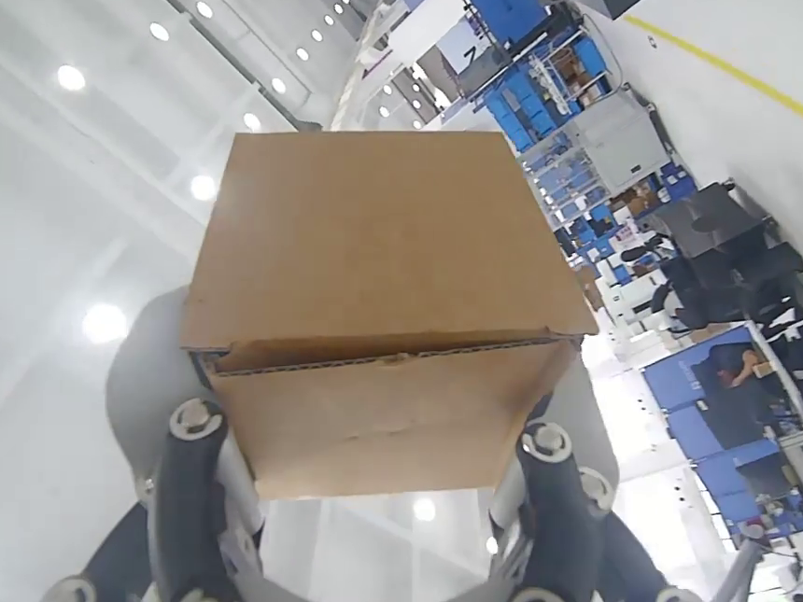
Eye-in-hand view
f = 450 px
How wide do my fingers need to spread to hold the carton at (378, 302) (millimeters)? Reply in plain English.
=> To fit around the carton at (378, 302), the fingers should spread 82 mm.
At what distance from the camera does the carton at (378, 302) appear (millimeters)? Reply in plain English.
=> The camera is separated from the carton at (378, 302) by 90 mm.
